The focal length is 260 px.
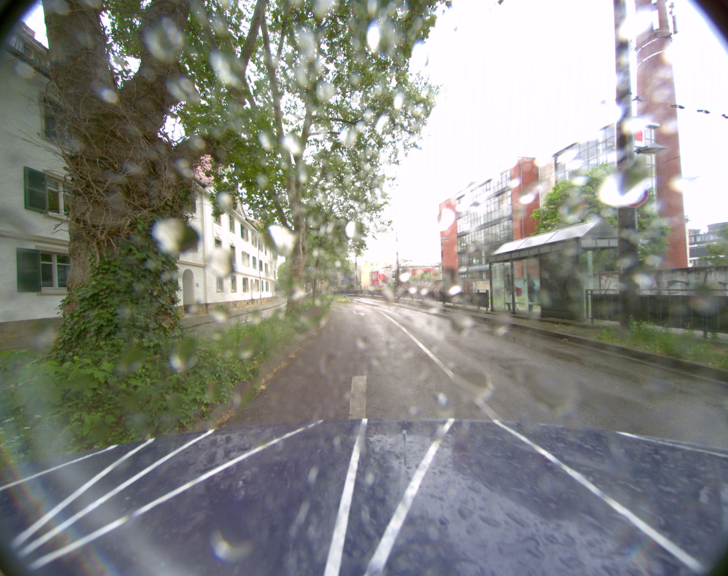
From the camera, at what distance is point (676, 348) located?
4.55 m

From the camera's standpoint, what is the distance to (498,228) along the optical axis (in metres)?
37.3

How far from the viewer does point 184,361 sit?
3436mm

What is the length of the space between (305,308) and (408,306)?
1242 cm

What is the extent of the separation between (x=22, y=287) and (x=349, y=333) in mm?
11441

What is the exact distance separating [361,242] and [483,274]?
28512 mm

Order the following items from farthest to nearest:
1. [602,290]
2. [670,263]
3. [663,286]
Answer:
[670,263]
[663,286]
[602,290]

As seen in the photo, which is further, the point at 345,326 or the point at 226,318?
the point at 226,318

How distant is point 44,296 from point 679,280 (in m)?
27.0

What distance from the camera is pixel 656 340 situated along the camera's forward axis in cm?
530

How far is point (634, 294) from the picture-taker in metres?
14.0

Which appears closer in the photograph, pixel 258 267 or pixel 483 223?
pixel 258 267

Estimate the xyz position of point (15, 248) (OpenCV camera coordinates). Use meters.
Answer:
(-11.99, -1.44, 8.76)

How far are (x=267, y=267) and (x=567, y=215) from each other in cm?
3996

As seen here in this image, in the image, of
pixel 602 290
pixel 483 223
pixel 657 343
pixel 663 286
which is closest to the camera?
pixel 657 343

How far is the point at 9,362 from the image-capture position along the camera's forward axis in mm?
7098

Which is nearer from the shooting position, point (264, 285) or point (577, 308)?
point (577, 308)

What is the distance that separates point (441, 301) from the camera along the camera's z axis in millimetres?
17664

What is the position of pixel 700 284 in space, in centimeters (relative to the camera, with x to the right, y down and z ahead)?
(1505, -29, 1148)

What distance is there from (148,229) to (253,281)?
31417 mm

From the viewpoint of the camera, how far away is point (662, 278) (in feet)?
41.9

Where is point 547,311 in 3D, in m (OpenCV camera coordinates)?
(6.25, 0.70, 8.79)

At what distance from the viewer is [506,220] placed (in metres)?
35.1
